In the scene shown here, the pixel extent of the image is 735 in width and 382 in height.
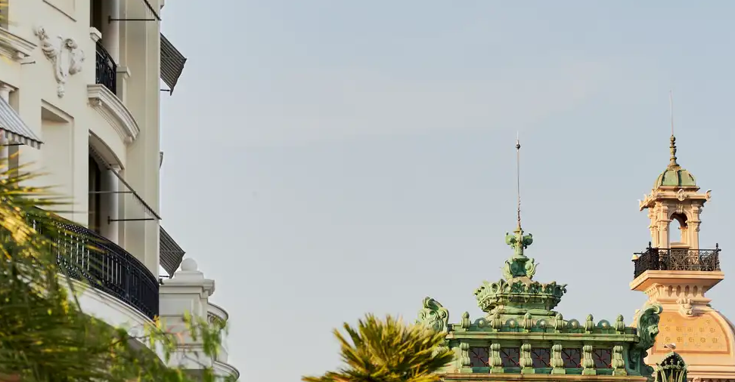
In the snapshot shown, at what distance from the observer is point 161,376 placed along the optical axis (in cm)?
2352

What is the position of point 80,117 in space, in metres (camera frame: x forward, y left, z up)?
(30.81, 3.97, 1.02)

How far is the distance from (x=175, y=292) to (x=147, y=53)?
14.3ft

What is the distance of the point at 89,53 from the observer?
1226 inches

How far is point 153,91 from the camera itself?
115 ft

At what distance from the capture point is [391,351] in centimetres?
2922

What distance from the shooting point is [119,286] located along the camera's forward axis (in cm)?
3009

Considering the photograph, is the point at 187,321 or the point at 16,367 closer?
the point at 16,367

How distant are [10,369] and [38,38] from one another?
14269 mm

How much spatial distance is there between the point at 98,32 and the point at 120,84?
83.6 inches

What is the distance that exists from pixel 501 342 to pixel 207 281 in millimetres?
26325

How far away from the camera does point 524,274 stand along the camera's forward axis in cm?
6329

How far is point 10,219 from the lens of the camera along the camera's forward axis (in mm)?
15949

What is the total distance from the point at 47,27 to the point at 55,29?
10.4 inches

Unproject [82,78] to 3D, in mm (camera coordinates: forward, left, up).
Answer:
(30861, 3958, 1557)

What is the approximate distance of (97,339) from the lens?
1751cm

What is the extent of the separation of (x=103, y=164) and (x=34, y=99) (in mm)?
4068

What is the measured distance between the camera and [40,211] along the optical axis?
56.2 ft

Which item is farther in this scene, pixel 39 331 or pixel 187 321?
pixel 187 321

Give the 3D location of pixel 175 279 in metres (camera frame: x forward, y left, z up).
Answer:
(32.70, 2.82, -1.30)
